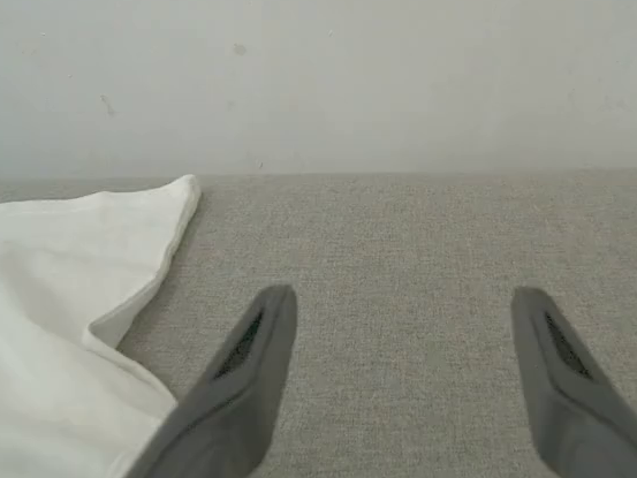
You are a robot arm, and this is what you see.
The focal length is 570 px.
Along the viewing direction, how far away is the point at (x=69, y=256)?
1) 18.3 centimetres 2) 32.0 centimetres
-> 2
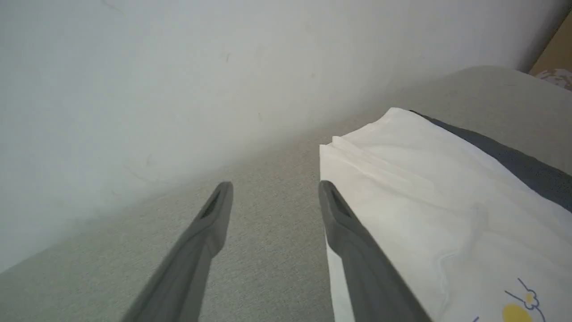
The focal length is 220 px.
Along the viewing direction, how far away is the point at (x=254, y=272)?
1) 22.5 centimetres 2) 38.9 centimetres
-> 1
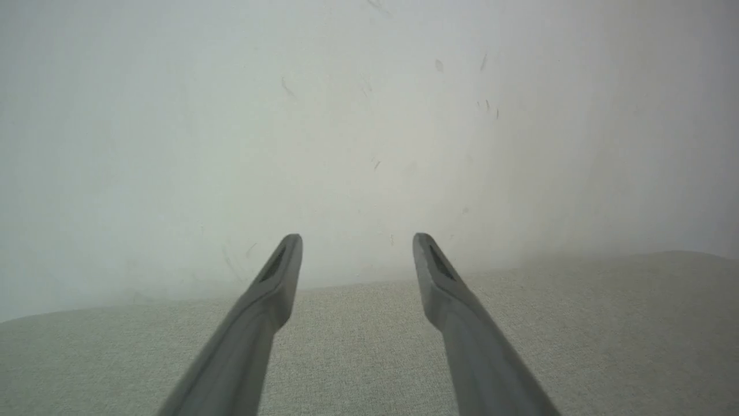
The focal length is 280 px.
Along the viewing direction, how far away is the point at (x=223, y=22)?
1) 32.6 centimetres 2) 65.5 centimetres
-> 1
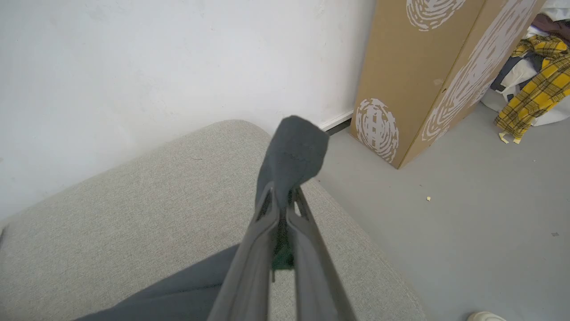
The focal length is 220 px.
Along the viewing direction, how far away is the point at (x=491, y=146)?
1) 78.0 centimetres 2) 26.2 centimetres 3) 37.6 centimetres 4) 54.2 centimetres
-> 1
